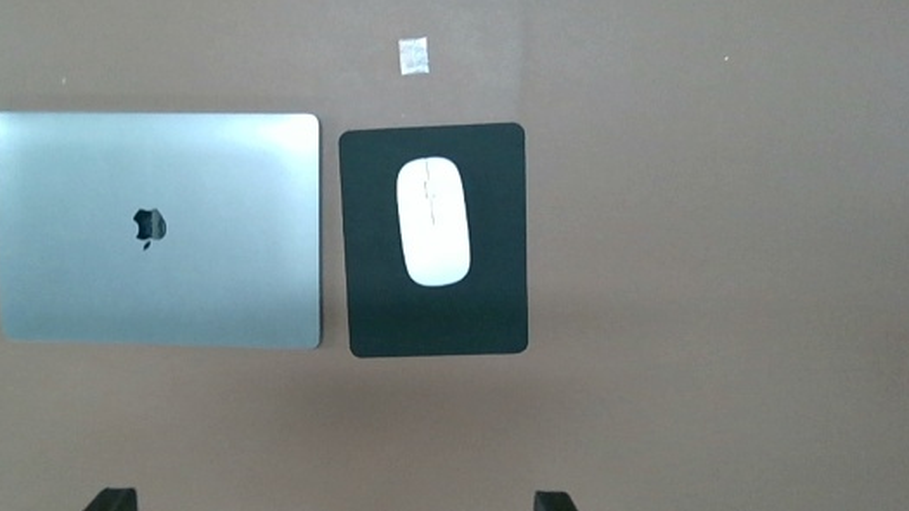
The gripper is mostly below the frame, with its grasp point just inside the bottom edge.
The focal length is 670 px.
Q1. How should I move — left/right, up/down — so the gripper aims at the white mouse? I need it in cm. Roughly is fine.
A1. 5 to the right / 9 up

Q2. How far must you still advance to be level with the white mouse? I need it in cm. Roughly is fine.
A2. 44

